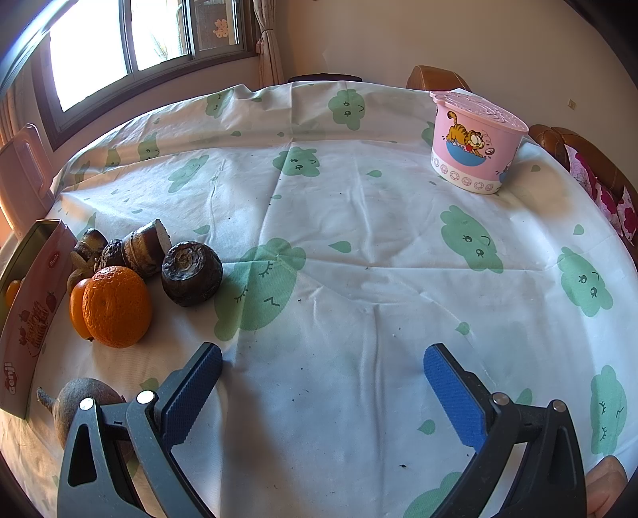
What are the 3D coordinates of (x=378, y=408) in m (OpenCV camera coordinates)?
(0.026, 0.060, 0.096)

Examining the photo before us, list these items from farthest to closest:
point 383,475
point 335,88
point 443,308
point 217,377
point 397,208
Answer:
point 335,88 → point 397,208 → point 443,308 → point 217,377 → point 383,475

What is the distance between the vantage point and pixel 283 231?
0.518 ft

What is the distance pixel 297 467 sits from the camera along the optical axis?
0.080 meters

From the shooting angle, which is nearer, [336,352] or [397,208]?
[336,352]

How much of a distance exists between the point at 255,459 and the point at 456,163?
0.263m

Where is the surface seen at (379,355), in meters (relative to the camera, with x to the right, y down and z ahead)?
(0.028, 0.039, 0.111)

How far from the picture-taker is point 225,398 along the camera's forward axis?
0.319 feet

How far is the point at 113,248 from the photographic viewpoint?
0.121m

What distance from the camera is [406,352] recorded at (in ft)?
0.365

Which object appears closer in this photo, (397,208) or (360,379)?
(360,379)

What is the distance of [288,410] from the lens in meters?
0.096

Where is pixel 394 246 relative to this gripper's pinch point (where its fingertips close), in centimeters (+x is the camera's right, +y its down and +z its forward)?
(4.6, -5.4, 2.3)

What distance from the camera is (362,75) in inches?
64.92

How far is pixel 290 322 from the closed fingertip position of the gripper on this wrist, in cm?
2.2

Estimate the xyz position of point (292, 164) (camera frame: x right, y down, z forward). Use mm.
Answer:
(-27, -103, 215)

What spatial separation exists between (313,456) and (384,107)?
1.091 feet

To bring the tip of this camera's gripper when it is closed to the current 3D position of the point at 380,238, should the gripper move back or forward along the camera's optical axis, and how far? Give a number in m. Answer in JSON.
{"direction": "forward", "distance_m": 0.027}

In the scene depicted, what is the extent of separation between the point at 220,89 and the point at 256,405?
202.2 centimetres

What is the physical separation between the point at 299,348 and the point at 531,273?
177mm

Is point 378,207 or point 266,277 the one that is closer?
point 266,277

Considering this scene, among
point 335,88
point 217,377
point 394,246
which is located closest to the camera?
point 217,377

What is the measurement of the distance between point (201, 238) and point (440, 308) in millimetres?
161

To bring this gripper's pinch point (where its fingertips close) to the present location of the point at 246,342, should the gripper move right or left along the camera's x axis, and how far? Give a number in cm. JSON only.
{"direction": "left", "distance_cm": 3.8}

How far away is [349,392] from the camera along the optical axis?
0.101m

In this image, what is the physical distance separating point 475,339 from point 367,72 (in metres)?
2.385

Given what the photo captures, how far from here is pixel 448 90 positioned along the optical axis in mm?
777
